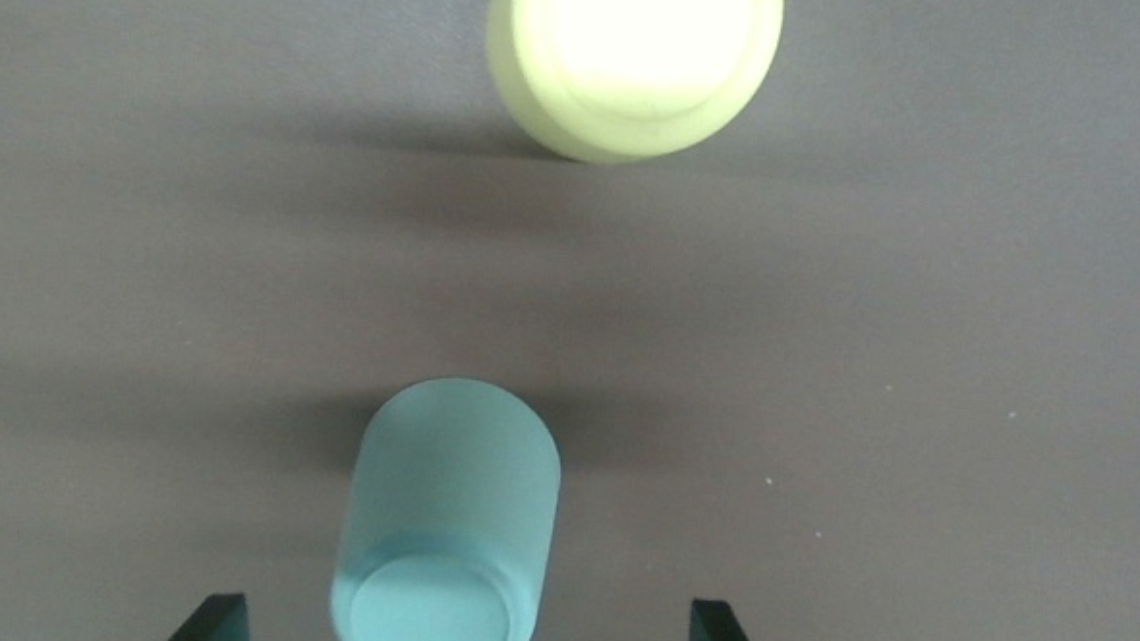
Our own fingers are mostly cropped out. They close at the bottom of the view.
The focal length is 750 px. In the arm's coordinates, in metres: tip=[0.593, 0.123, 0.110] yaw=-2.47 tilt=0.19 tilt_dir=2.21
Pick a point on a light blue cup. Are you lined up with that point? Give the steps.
Light blue cup: at (447, 535)
Spot straight below the gripper: (485, 525)
Offset right in the image: about -0.009 m
Offset up in the image: about 0.000 m
Image right, in the arm's axes = (cos(yaw), sin(yaw)) = (cos(-2.47), sin(-2.47)) = (-0.783, -0.622)
Image up, in the arm's axes = (-sin(yaw), cos(yaw)) = (0.622, -0.783)
Move = offset right * image right + offset up * image up = -0.009 * (-0.783, -0.622) + 0.000 * (0.622, -0.783) = (0.007, 0.006) m
Target = tip + move = (0.593, 0.123) + (0.007, 0.006) = (0.600, 0.129) m
Length of the move = sqrt(0.007^2 + 0.006^2) = 0.009 m
Lined up (within 0.02 m)? 0.009 < 0.02, so yes
